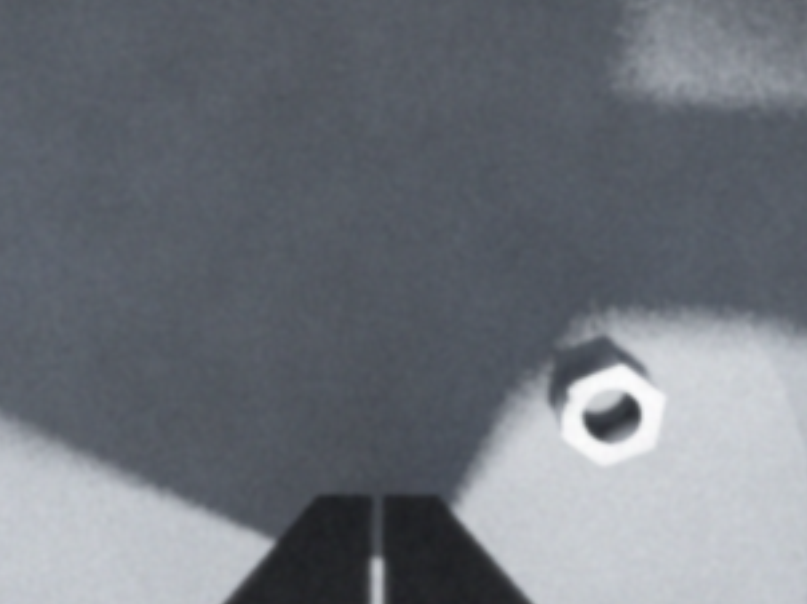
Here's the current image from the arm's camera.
Prompt: How far do I need to slide sideways to line up with the nut in m?
Response: right: 0.025 metres

Prompt: How far apart sideways are the gripper tips and the point at column 273, row 535, and in what direction in m?
Response: left: 0.012 metres

Prompt: In the direction the gripper is pointing, how far off is the plate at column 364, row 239 in m?
Response: roughly 0.005 metres

